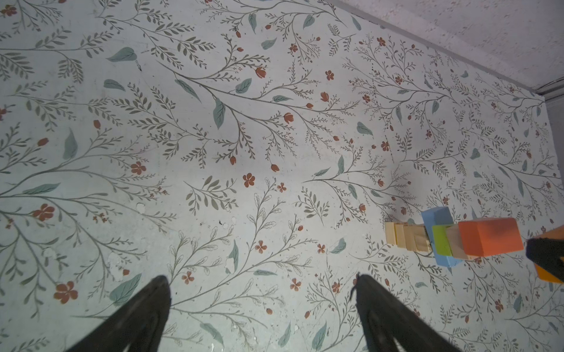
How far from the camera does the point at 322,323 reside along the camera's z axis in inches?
9.80

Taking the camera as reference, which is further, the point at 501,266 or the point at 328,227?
the point at 501,266

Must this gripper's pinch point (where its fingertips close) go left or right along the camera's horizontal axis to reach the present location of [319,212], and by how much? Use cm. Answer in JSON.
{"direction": "right", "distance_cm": 7.4}

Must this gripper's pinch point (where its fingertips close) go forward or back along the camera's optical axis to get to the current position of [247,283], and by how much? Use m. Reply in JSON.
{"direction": "forward", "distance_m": 0.140}

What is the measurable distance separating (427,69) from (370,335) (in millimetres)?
488

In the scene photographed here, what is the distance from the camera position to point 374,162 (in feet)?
1.04

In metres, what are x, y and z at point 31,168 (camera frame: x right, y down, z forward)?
(-0.237, -0.005, 0.200)

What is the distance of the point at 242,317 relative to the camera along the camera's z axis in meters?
0.23

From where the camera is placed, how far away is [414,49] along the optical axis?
39.4cm

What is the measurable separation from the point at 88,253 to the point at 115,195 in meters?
0.06

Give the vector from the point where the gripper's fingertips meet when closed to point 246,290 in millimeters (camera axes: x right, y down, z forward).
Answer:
(-23, 77, 139)

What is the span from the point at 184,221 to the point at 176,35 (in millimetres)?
231

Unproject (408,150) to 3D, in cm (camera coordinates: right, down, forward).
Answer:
(24.4, -3.8, 34.1)

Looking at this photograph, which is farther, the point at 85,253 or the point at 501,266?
the point at 501,266

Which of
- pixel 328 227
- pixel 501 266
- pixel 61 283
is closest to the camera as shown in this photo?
pixel 61 283

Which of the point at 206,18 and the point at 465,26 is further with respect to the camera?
the point at 465,26

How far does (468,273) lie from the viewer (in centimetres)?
32.6

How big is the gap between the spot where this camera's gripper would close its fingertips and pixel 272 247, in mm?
159

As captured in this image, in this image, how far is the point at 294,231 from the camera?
261 mm

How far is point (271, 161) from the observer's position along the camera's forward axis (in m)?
0.27

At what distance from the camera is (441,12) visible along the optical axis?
39.9cm

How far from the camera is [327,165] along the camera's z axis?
0.960 feet

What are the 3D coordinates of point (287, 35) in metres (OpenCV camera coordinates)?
(0.033, -0.207, 0.317)

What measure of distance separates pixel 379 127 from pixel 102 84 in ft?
1.30

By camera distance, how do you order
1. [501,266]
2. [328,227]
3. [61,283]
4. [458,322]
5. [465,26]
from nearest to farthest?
[61,283] < [328,227] < [458,322] < [501,266] < [465,26]

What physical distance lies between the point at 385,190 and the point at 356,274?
0.425 ft

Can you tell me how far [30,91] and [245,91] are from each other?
23.4 centimetres
